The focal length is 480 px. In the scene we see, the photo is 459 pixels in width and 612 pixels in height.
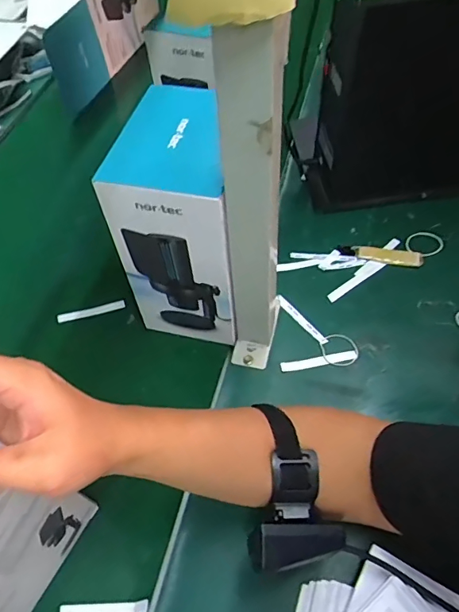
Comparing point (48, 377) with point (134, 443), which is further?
point (134, 443)

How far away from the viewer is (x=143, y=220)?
0.428m

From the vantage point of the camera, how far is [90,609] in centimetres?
42.5

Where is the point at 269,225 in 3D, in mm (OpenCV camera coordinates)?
(34, -68, 404)

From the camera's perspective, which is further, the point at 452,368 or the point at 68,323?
the point at 68,323

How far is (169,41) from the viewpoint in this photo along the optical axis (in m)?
0.564

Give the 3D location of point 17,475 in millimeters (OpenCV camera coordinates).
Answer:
(-115, 92, 260)

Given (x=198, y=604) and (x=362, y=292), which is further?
(x=362, y=292)

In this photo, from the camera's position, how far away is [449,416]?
1.676ft

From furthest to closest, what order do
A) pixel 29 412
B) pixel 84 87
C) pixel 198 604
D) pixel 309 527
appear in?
pixel 84 87
pixel 198 604
pixel 309 527
pixel 29 412

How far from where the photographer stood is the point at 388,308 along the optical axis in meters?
0.582

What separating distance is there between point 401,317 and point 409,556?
273 mm

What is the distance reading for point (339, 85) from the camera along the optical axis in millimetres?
562

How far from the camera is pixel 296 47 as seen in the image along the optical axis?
422 mm

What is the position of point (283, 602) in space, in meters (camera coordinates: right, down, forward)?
(0.047, 0.258, 0.415)

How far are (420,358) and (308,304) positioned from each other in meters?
0.143

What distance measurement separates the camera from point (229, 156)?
0.350 meters

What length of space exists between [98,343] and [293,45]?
40.7cm

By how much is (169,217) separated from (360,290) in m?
0.306

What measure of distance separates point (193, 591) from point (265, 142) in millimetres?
377

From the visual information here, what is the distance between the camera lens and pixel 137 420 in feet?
1.087

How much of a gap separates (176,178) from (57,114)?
0.596 metres

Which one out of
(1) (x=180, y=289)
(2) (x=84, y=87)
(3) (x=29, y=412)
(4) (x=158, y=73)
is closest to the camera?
(3) (x=29, y=412)
